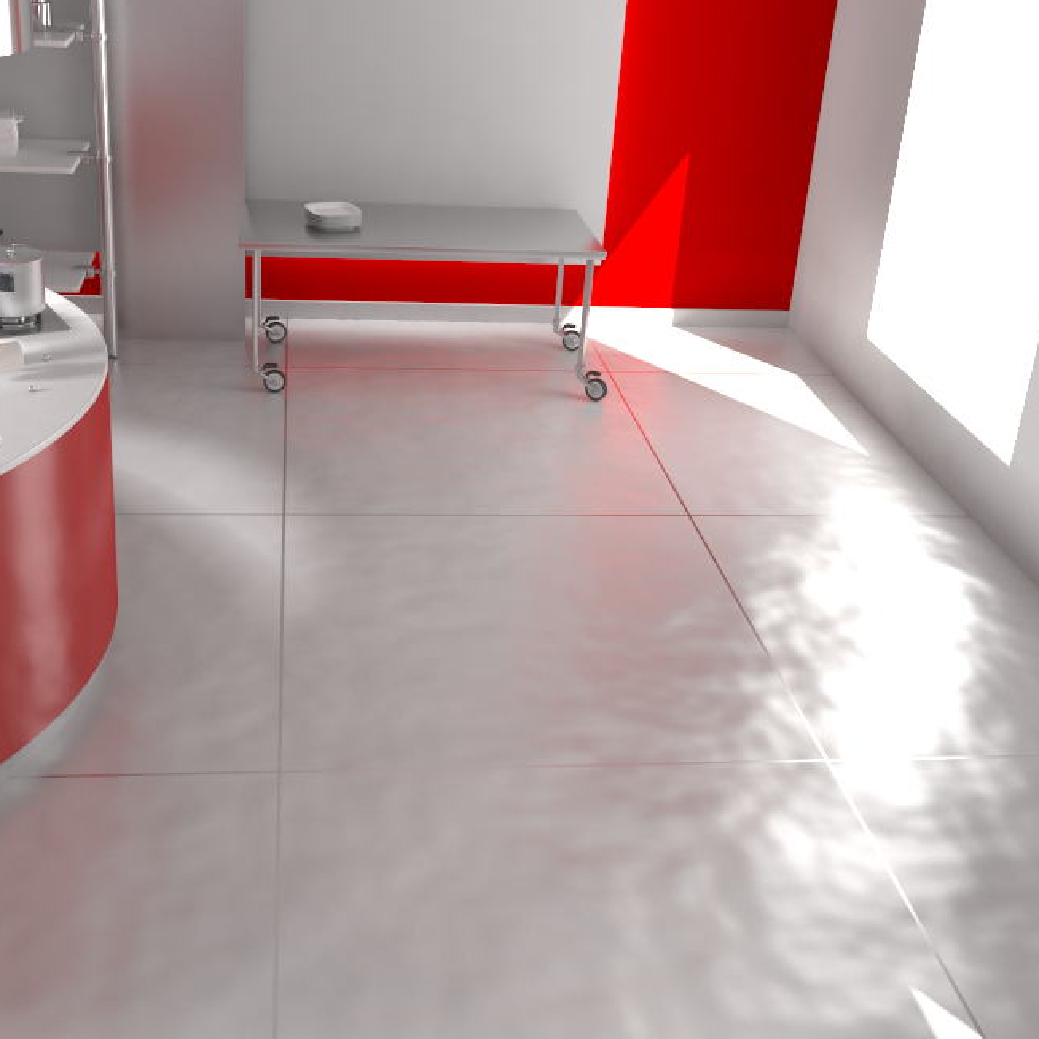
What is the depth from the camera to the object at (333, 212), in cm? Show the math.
Edges: (305, 204), (361, 214)
Real size across the line of sight ≈ 25.0 cm
Size in the image = √((361 − 305)² + (214 − 204)²) = 57 px
Focal length ≈ 1410 px
Depth = focal length × real size ÷ size in the image = 1410 × 25.0 ÷ 57 = 618.4 cm
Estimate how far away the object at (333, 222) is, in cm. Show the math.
Edges: (305, 220), (360, 226)
Real size across the line of sight ≈ 24.3 cm
Size in the image = √((360 − 305)² + (226 − 220)²) = 55 px
Depth = focal length × real size ÷ size in the image = 1410 × 24.3 ÷ 55 = 623.0 cm
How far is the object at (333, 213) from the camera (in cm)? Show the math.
Edges: (305, 205), (361, 215)
Real size across the line of sight ≈ 24.8 cm
Size in the image = √((361 − 305)² + (215 − 205)²) = 57 px
Depth = focal length × real size ÷ size in the image = 1410 × 24.8 ÷ 57 = 613.5 cm
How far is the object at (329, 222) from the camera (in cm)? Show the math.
Edges: (305, 219), (360, 226)
Real size across the line of sight ≈ 24.4 cm
Size in the image = √((360 − 305)² + (226 − 219)²) = 55 px
Depth = focal length × real size ÷ size in the image = 1410 × 24.4 ÷ 55 = 625.5 cm
